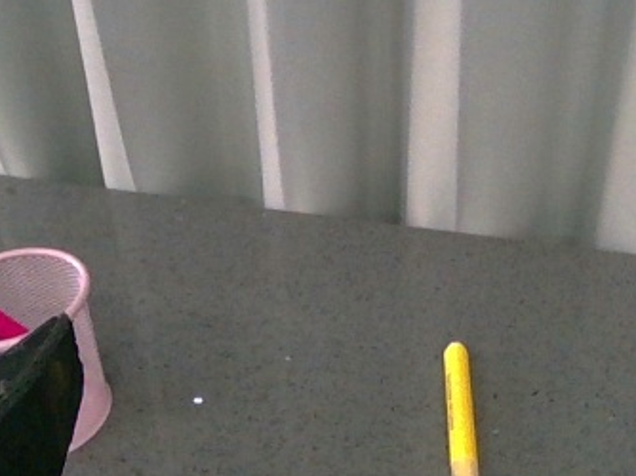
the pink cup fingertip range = 43 centimeters.
